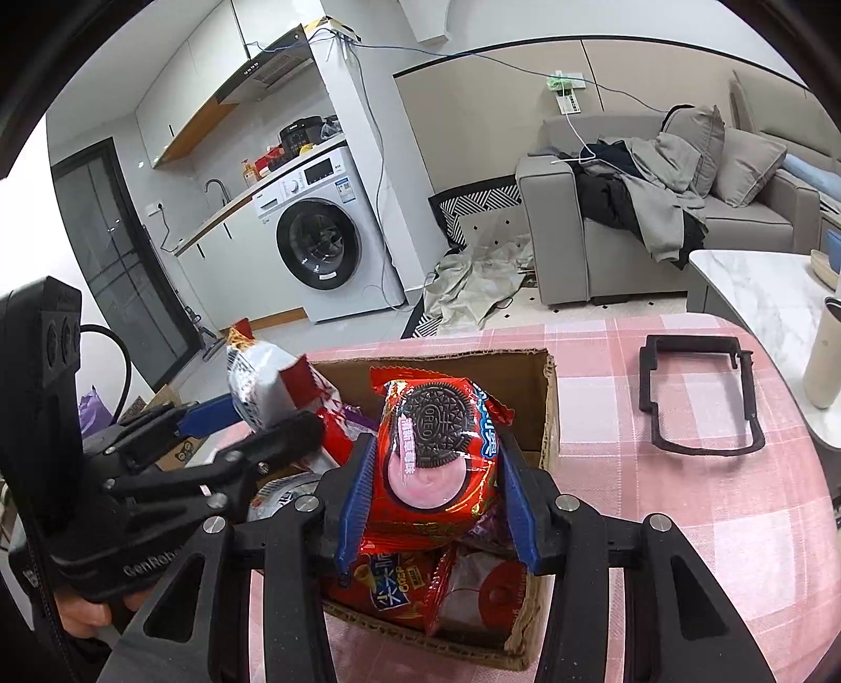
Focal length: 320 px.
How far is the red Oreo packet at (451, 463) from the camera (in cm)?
10.8
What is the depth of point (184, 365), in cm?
224.1
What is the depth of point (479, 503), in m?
0.097
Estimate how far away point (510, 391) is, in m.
0.221
